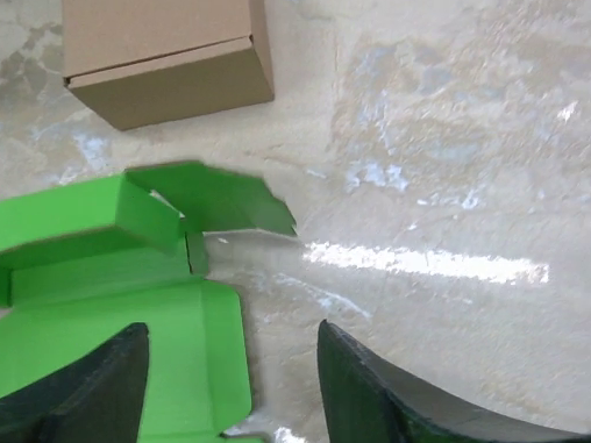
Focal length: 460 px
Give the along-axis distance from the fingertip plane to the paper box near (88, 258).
about 9 cm
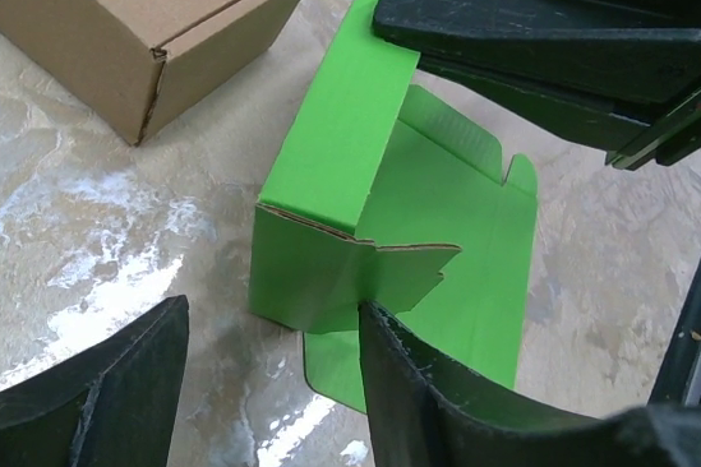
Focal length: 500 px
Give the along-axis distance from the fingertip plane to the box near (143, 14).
about 7 cm
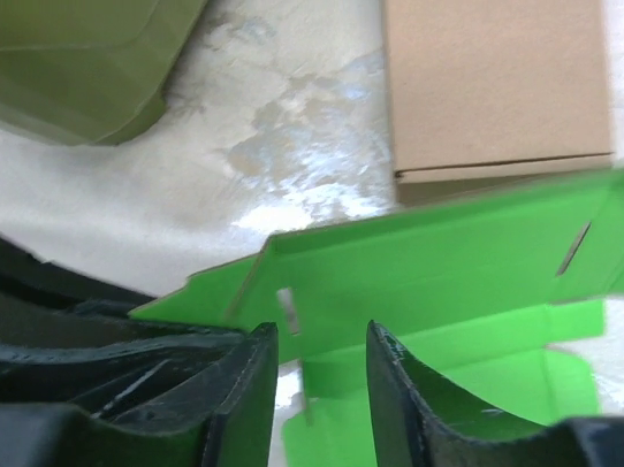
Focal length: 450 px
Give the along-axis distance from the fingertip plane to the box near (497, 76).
about 11 cm
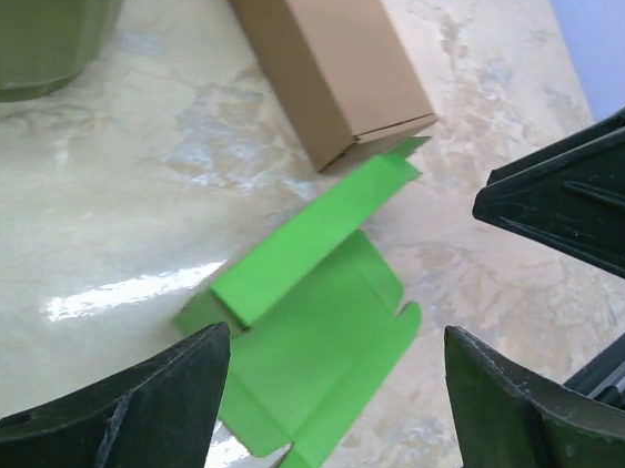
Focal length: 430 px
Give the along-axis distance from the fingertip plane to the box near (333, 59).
about 21 cm
